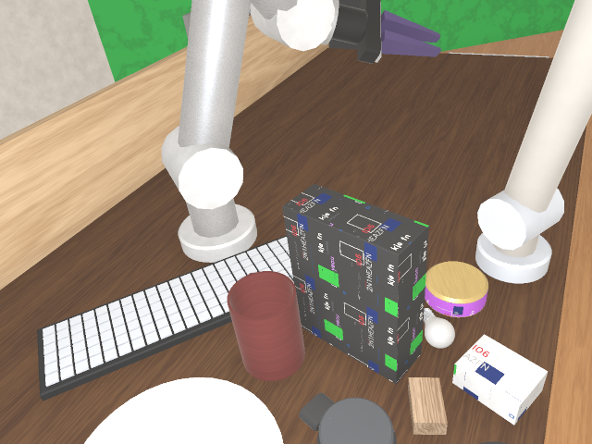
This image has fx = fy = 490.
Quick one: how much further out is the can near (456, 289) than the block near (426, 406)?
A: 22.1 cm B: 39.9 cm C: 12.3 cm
C
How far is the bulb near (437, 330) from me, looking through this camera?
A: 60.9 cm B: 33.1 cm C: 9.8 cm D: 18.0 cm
A
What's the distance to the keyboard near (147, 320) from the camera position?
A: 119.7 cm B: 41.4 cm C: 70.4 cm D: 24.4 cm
C
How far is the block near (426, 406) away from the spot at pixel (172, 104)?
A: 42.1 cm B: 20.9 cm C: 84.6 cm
C
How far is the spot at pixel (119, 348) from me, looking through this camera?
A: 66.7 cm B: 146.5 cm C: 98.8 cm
A
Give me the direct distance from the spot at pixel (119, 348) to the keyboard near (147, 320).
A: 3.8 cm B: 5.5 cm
B
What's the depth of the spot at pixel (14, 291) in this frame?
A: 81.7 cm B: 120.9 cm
A
